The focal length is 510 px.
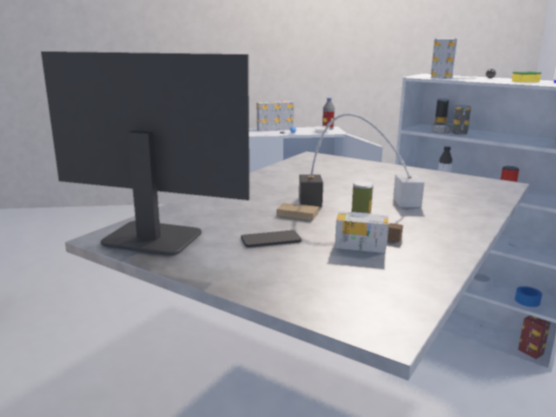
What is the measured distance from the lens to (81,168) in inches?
50.70

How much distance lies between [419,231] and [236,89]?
2.053ft

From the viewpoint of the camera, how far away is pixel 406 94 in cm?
229.3

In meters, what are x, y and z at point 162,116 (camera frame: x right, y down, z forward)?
(-0.272, -0.215, 1.178)

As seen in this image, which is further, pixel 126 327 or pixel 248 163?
pixel 126 327

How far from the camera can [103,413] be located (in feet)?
6.253

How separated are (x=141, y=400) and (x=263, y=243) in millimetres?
1105

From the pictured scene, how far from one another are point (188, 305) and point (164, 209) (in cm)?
127.9

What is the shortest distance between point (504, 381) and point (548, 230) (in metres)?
0.684

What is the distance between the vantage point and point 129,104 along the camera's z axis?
3.909ft

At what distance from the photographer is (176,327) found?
97.20 inches

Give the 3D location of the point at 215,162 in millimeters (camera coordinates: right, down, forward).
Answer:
(-145, -108, 1177)

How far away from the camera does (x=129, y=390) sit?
203.3 centimetres

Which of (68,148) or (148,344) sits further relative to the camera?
(148,344)

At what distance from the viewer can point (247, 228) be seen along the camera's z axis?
1370 millimetres

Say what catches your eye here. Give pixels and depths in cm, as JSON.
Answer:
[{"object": "monitor", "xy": [151, 132], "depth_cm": 118.8}, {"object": "box", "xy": [361, 232], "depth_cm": 122.6}, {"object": "cube", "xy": [395, 232], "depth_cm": 129.3}]

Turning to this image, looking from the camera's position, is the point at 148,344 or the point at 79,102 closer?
the point at 79,102

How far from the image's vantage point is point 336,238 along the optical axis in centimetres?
124.5
